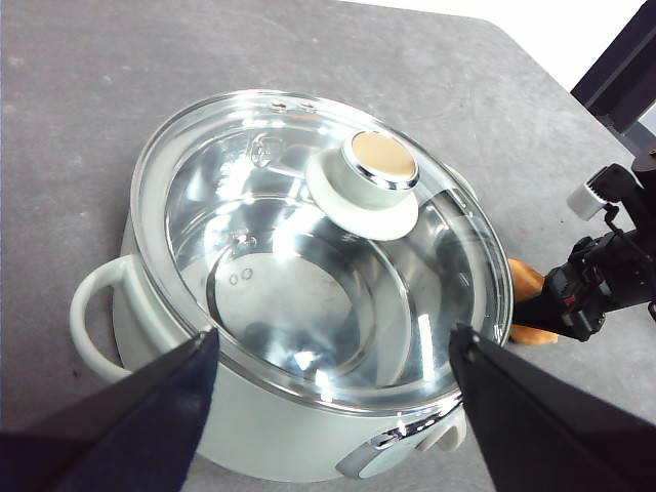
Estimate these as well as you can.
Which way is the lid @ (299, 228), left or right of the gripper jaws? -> Should be left.
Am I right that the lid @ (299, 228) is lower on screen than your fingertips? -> No.
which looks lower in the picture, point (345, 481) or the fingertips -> Point (345, 481) is lower in the picture.
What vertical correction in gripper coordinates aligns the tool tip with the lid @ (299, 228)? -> The gripper should go 4.8 centimeters down.
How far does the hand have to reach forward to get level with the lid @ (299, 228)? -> 24.9 centimeters in the pointing direction.
